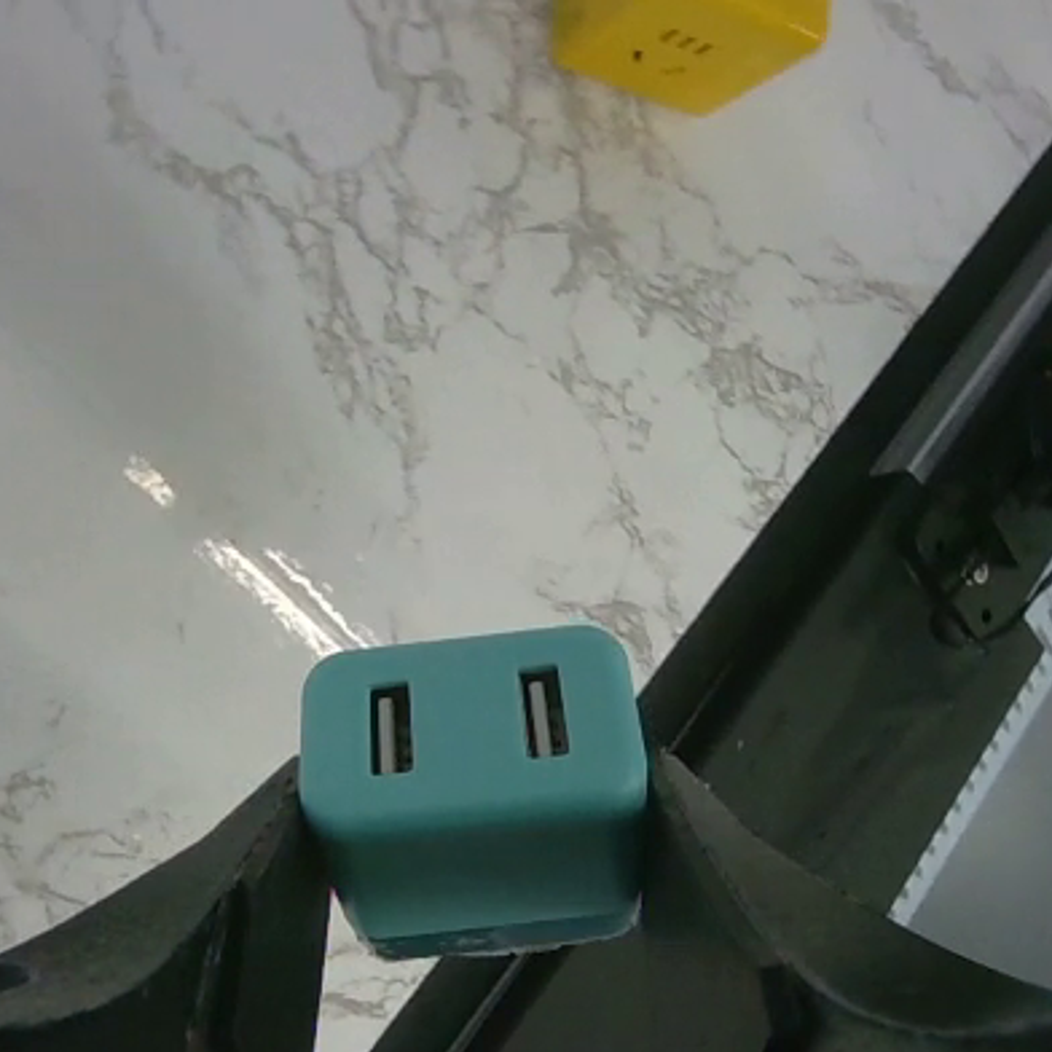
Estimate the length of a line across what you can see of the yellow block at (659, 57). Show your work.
Real size ≈ 7.5 cm
Opposite edges: (551, 57), (806, 57)
Apparent size = 806 - 551 = 255 px
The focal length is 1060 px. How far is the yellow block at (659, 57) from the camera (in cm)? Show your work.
Distance from the camera = focal length * real size / apparent size = 1060 * 7.5 / 255 = 31.2 cm
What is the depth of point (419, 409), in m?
0.308
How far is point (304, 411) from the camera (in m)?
0.291
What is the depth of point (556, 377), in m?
0.330
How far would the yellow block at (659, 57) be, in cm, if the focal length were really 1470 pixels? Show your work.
Distance from the camera = focal length * real size / apparent size = 1470 * 7.5 / 255 = 43.2 cm
